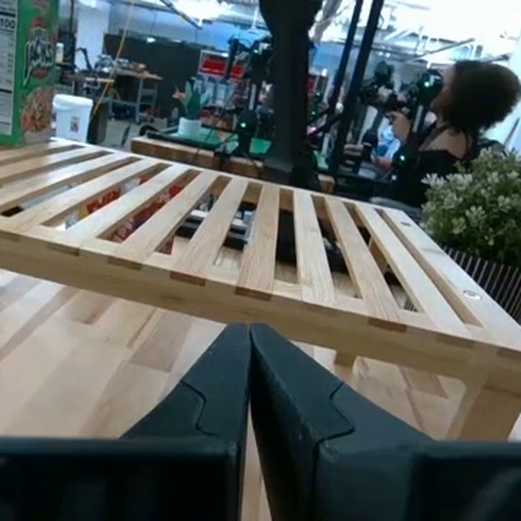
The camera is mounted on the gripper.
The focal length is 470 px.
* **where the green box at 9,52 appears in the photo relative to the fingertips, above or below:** above
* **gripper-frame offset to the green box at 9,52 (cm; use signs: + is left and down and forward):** (15.0, -8.3, 25.5)
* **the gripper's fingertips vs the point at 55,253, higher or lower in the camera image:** lower
